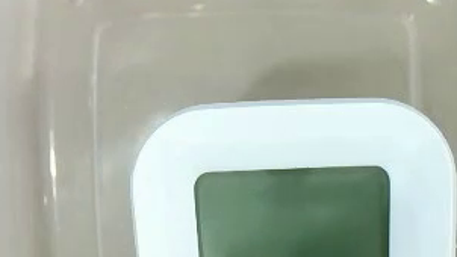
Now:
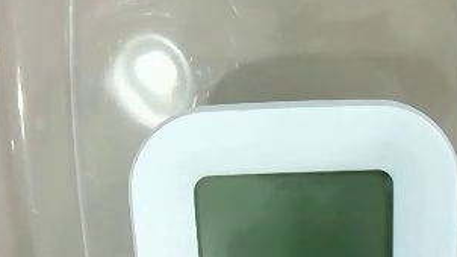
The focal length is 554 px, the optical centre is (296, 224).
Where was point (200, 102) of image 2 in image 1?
hidden
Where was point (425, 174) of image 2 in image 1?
moved
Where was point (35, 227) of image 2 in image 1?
[58, 246]
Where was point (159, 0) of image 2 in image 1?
[166, 59]
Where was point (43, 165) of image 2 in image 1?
[67, 193]
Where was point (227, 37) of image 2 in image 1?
[220, 89]
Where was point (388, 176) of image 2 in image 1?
moved
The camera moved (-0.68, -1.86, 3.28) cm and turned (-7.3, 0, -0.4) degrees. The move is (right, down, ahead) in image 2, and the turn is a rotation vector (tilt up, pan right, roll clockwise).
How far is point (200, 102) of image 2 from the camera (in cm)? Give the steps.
In image 1: hidden, so can't triangulate
Depth ≈ 15.1 cm
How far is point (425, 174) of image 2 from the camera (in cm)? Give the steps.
In image 1: it moved, so can't triangulate
Depth ≈ 10.0 cm
